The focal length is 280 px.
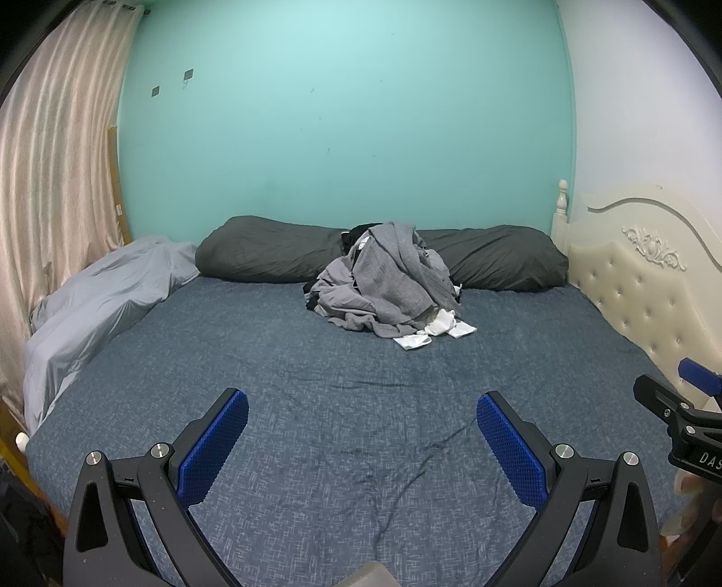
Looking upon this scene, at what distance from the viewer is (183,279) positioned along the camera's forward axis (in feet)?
3.658

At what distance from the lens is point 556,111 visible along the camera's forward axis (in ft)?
3.264

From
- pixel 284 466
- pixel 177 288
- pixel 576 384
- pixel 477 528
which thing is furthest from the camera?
pixel 177 288

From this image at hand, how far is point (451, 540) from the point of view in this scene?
0.315 metres

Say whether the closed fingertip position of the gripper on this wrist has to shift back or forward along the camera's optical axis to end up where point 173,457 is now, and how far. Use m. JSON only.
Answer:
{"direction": "back", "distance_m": 0.069}

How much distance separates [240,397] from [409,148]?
1408 mm

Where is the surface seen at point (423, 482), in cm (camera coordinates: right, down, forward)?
(11.4, 32.3, 43.5)

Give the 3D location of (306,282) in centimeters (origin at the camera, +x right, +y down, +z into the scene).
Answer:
(-23.4, -10.7, 115.6)

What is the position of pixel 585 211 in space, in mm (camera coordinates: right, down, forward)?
(1157, -499, 1024)

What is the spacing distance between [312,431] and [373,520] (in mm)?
228

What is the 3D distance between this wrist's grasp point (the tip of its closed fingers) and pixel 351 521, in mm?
393

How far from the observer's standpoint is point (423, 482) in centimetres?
43.5

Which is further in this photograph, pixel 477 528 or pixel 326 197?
pixel 326 197

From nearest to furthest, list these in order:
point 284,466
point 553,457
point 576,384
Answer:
1. point 553,457
2. point 284,466
3. point 576,384

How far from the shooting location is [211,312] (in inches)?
36.59

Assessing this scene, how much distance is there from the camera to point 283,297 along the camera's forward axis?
1.062m

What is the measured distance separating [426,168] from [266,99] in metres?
0.914

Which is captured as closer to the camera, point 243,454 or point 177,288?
point 243,454

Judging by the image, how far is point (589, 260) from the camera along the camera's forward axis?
1.009 m

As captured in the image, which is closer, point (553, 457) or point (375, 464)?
point (553, 457)

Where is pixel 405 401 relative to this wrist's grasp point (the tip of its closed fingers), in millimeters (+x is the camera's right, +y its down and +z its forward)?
(103, 184, 491)

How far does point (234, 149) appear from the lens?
3.920 ft

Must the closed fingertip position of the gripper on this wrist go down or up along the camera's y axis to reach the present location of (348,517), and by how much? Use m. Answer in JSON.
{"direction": "down", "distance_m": 0.314}

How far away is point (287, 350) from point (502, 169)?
4.484 ft

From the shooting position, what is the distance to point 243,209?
1.343 metres

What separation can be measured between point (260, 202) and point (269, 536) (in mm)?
1425

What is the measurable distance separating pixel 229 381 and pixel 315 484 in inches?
13.98
